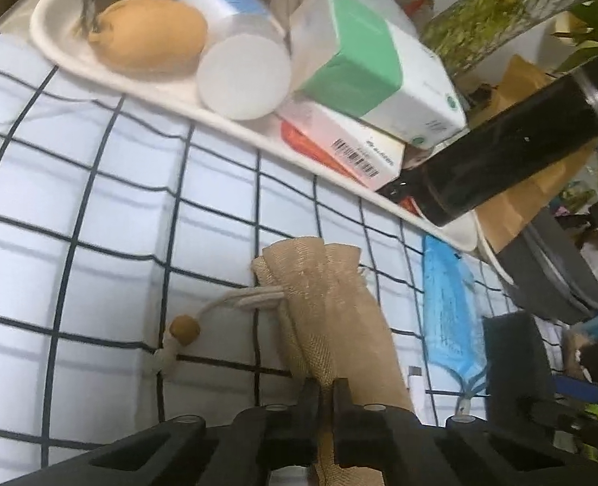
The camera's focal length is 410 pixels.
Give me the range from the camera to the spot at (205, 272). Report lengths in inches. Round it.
About 7 in from the camera.
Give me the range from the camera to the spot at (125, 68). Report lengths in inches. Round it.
About 8 in from the camera.
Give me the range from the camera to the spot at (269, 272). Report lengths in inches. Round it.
About 8 in from the camera.
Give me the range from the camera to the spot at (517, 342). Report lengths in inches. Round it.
About 11 in from the camera.
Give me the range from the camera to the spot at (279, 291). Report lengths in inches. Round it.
About 7 in from the camera.
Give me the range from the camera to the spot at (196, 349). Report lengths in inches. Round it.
About 6 in from the camera.
